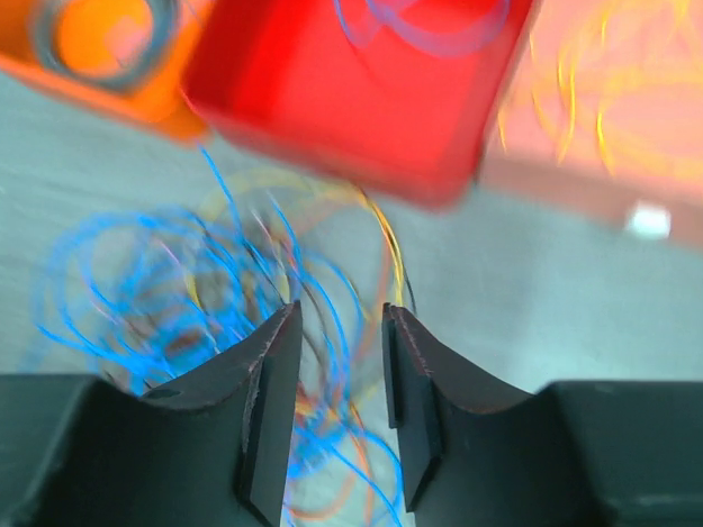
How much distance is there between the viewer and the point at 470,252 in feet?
0.912

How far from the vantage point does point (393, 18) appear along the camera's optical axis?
30.7 centimetres

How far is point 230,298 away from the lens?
0.987 ft

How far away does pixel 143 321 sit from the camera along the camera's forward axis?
0.312m

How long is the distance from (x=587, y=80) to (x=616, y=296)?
137 mm

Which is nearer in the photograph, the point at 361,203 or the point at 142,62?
the point at 361,203

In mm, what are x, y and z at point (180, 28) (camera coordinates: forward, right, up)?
(337, -132, 181)

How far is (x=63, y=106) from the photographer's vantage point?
13.79 inches

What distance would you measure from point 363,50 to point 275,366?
0.273 m

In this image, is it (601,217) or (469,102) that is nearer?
(601,217)

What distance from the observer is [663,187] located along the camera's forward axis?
199 mm

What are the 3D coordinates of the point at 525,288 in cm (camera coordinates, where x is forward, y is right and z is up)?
(26.9, 10.7, -1.5)

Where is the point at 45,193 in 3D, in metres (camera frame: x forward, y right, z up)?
(0.342, -0.240, 0.055)

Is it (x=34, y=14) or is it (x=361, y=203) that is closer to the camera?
(x=361, y=203)

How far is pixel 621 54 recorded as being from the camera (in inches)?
10.84

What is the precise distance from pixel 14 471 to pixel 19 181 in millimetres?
408

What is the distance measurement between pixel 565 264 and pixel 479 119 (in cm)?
10.7

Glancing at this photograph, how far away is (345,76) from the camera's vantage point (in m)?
0.307

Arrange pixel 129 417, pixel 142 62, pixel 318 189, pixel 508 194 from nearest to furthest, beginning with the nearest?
pixel 129 417 < pixel 508 194 < pixel 318 189 < pixel 142 62

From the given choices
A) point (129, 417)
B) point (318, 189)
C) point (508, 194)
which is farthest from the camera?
point (318, 189)

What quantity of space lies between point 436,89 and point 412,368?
0.807 ft

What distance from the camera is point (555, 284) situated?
26.6 cm

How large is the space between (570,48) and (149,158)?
30.3cm
